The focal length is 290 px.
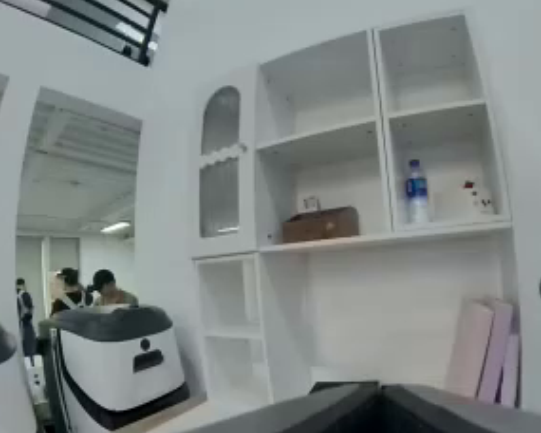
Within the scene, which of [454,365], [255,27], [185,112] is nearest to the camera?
[454,365]

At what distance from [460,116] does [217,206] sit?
0.806m

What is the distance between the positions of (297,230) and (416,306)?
0.464 metres

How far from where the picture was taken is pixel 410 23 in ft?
2.314

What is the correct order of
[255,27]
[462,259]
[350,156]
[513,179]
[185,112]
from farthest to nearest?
[185,112] → [255,27] → [350,156] → [462,259] → [513,179]

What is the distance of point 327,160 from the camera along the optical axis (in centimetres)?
103.4

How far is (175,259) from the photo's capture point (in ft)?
5.614

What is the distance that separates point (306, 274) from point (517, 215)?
77.7 cm

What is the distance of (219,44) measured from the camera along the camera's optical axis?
1.793m

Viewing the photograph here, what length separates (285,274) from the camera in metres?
0.967

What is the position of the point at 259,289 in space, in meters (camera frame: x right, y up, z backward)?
(-0.039, -0.214, -0.856)

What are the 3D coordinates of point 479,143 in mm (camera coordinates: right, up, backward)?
(646, 261, -745)

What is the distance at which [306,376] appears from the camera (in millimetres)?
948

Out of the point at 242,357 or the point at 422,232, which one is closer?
the point at 422,232

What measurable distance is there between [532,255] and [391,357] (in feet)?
1.910

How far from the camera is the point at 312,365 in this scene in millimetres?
993

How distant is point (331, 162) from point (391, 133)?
340 millimetres

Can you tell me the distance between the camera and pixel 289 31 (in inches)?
54.74

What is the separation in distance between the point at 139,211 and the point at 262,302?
152.0cm

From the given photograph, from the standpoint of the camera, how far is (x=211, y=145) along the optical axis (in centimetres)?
108.4

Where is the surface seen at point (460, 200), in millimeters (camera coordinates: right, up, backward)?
(464, 52, -607)

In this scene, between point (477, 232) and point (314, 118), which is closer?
point (477, 232)

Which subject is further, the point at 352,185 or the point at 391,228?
the point at 352,185
